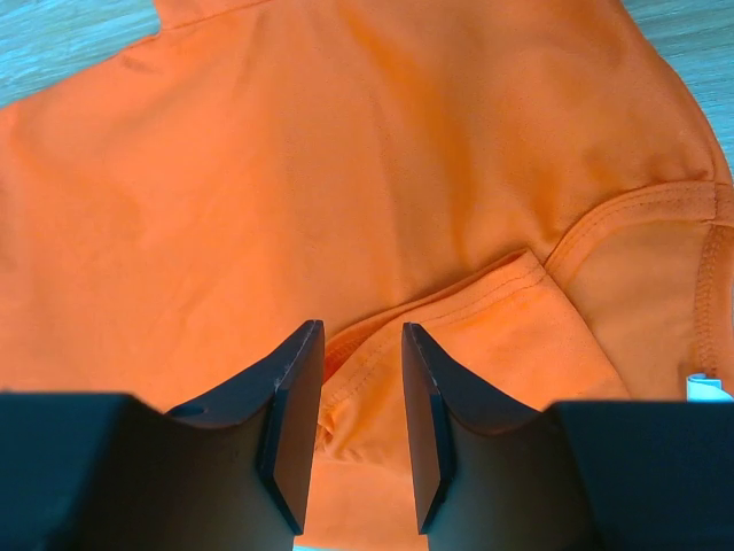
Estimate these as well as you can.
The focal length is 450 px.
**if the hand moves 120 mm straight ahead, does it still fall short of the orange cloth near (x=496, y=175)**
No.

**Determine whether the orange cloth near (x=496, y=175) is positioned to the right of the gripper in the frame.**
Yes.

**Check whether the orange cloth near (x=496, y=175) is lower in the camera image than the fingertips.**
No.

